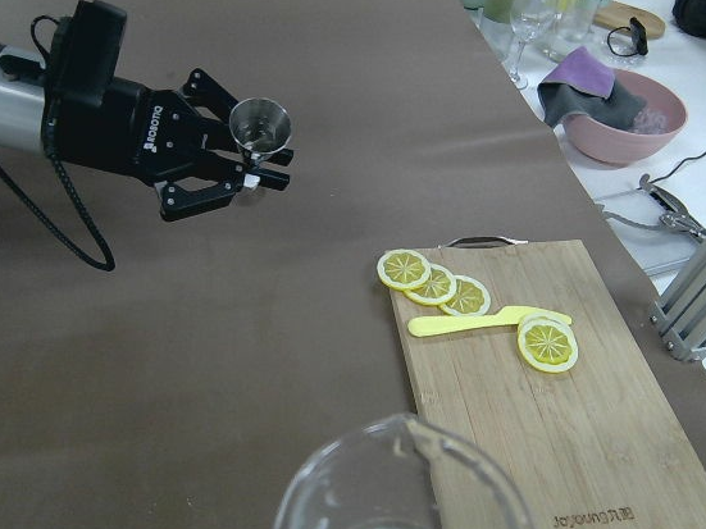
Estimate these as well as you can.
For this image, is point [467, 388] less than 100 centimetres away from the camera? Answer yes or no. Yes
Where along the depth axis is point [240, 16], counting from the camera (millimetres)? 1023 millimetres
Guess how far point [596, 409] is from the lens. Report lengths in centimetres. 55.6 centimetres
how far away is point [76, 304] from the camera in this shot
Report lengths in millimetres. 603 millimetres
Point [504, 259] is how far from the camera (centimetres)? 67.1 centimetres
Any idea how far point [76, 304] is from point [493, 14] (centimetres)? 91.3 centimetres
